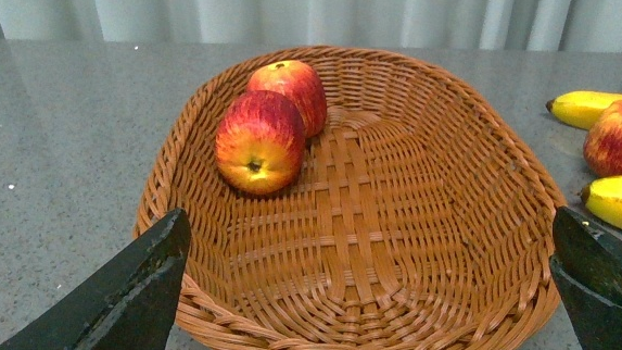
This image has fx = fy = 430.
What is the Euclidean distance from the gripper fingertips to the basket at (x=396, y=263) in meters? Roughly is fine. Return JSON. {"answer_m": 0.18}
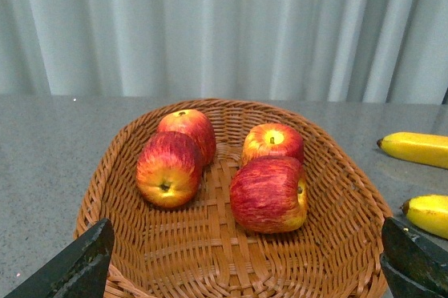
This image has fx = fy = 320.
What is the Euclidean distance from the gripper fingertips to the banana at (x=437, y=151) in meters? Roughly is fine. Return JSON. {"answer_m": 0.42}
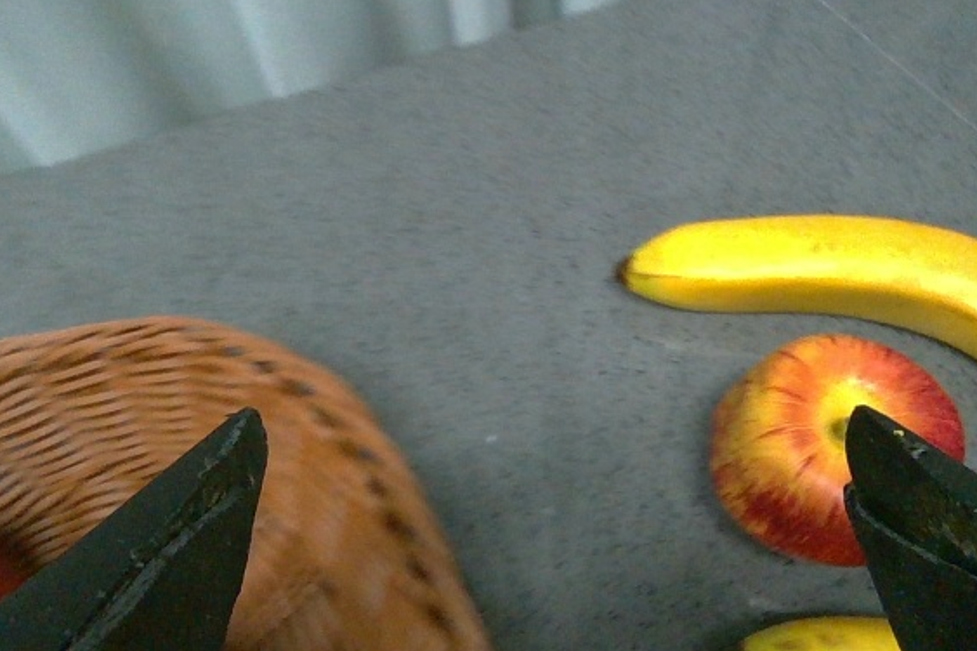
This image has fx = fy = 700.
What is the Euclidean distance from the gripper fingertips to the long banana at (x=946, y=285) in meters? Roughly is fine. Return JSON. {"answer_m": 0.23}
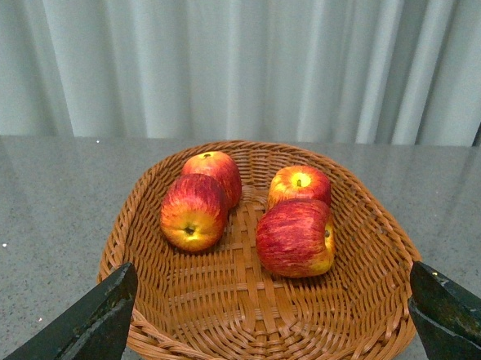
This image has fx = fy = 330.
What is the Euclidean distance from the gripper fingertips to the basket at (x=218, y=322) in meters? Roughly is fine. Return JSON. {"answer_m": 0.17}
